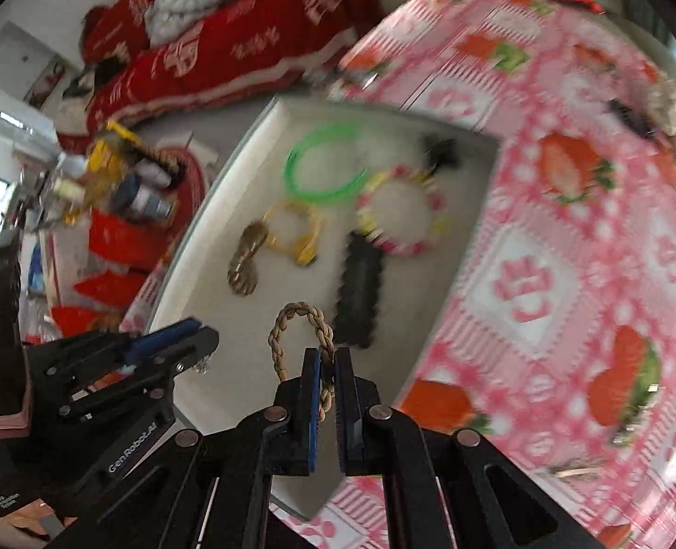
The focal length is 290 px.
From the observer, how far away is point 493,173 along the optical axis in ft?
0.511

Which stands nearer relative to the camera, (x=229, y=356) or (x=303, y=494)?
(x=303, y=494)

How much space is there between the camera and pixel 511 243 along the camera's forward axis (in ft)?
0.574

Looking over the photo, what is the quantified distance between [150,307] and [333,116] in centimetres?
25.6

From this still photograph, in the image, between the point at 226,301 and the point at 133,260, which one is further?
the point at 133,260

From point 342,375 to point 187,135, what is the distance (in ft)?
4.053

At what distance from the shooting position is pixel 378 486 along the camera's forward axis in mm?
163

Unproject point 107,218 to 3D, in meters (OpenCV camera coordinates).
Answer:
(-0.464, -0.119, 0.434)

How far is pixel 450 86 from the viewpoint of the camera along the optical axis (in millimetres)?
221

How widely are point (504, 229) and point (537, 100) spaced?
0.157m

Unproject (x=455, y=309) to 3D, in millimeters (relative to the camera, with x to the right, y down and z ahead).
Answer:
(78, 23, 179)

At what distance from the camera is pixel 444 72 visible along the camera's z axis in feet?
0.747

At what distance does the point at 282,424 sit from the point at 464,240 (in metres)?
0.162

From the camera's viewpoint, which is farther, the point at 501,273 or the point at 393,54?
the point at 393,54

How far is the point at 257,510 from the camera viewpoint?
44 mm

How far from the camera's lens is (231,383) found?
0.694 ft

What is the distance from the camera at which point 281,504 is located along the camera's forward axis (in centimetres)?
14.6
